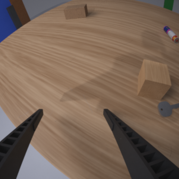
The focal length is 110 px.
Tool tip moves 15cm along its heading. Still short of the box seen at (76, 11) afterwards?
Yes.
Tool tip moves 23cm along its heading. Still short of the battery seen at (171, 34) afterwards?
No.
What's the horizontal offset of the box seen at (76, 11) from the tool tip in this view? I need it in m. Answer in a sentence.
Lining my fingers up with the box seen at (76, 11) takes a sideways move of 0.011m right.
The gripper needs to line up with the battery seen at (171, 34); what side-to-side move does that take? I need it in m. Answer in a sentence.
The lateral move that lines the hand up with the battery seen at (171, 34) is 0.275m right.
